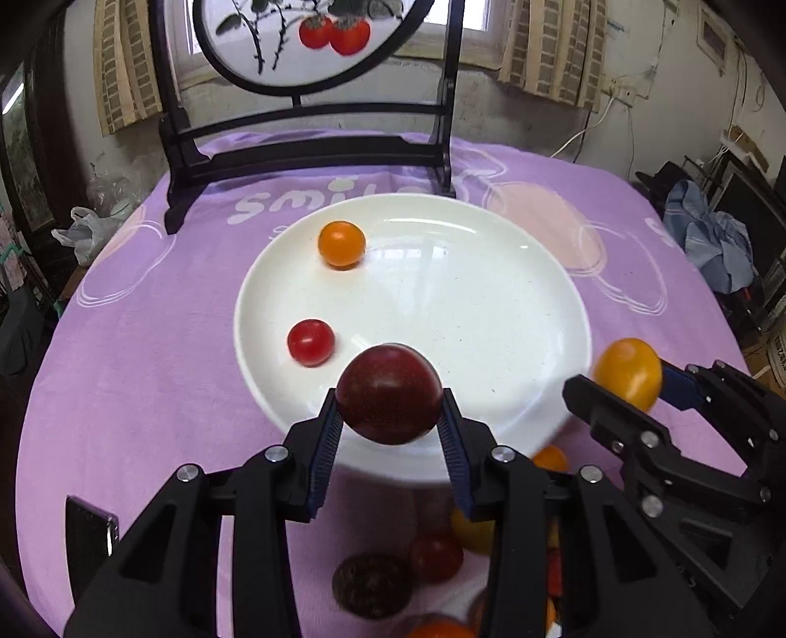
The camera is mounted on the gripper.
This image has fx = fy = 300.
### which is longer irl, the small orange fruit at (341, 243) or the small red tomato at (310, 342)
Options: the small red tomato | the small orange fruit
the small orange fruit

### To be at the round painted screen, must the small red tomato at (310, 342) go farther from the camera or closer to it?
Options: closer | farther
farther

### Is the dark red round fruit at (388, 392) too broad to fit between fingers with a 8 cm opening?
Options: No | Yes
No

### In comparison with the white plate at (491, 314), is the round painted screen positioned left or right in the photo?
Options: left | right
left

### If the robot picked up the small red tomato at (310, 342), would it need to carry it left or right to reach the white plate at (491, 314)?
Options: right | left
right

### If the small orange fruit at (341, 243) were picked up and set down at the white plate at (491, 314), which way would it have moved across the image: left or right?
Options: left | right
right

